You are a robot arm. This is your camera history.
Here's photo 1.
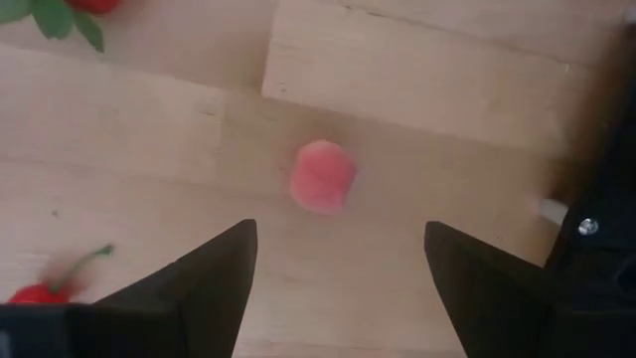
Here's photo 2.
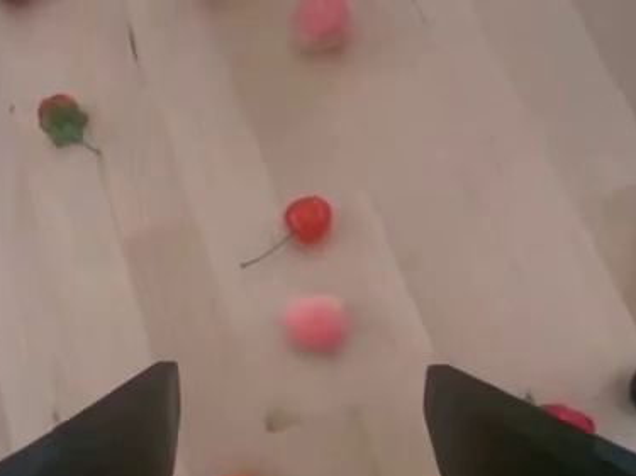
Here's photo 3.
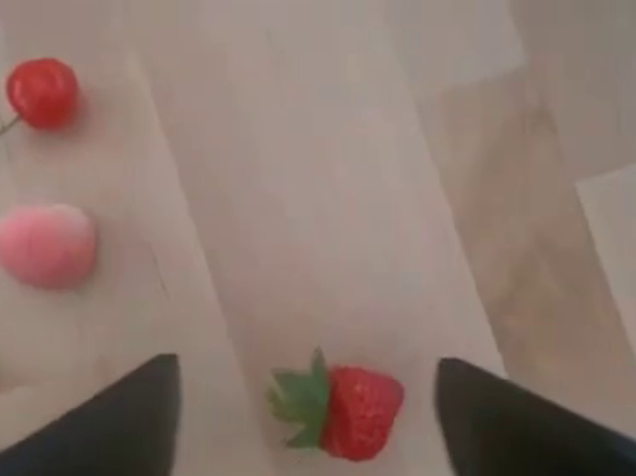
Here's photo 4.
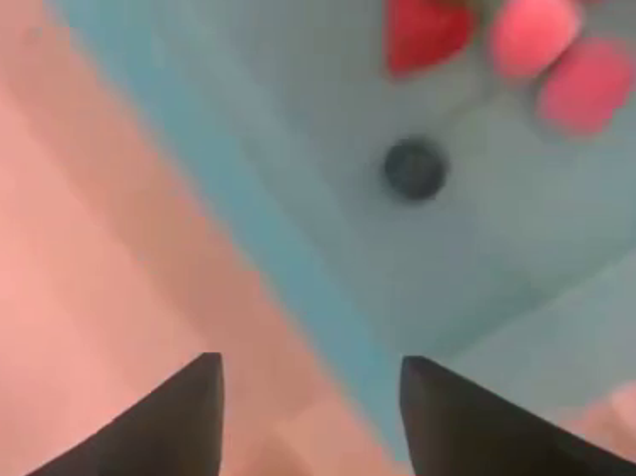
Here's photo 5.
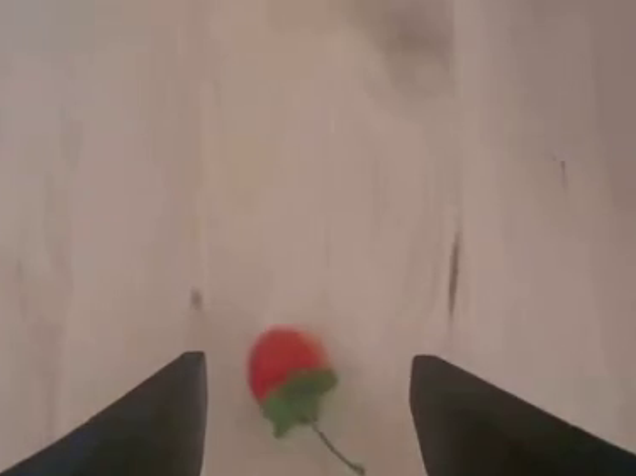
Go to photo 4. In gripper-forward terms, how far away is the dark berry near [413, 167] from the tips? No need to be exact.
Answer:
133 millimeters forward.
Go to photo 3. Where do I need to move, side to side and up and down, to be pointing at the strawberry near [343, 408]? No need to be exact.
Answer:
Slide 16 millimeters right and 40 millimeters down.
